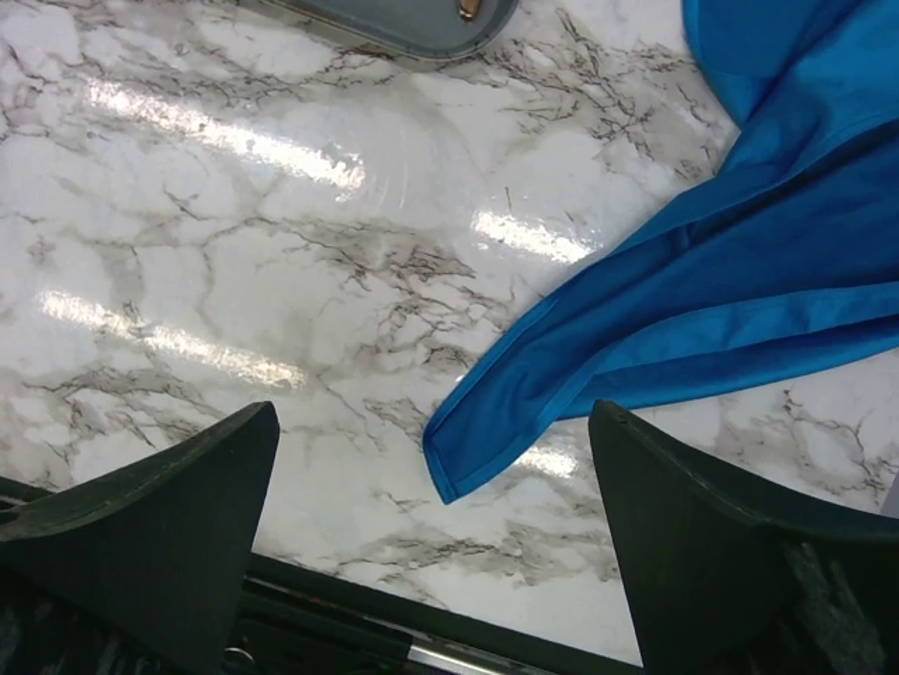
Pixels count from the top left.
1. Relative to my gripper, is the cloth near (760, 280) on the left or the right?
right
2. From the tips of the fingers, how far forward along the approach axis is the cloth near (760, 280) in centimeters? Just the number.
14.7
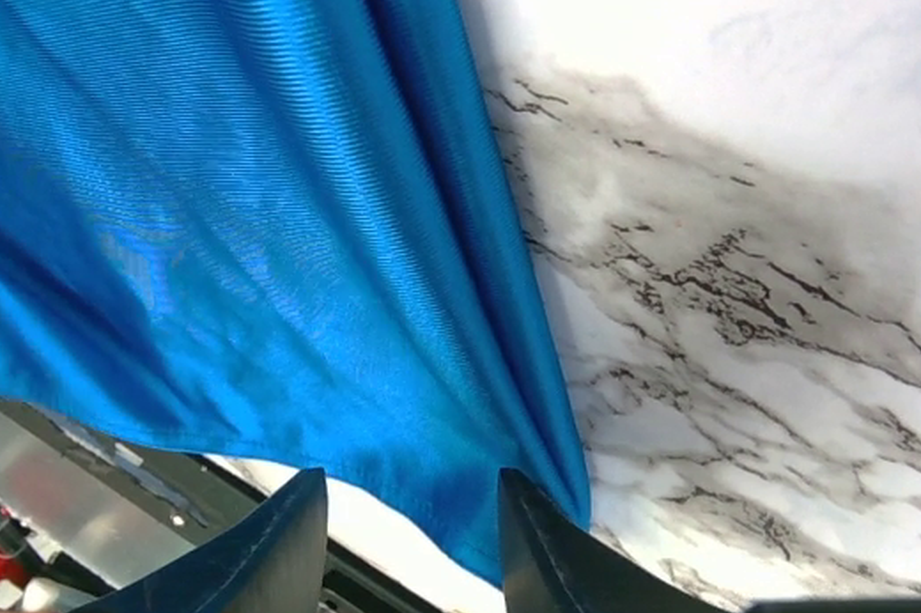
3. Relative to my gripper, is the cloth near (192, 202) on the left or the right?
left
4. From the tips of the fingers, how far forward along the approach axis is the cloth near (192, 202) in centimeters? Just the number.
4.6
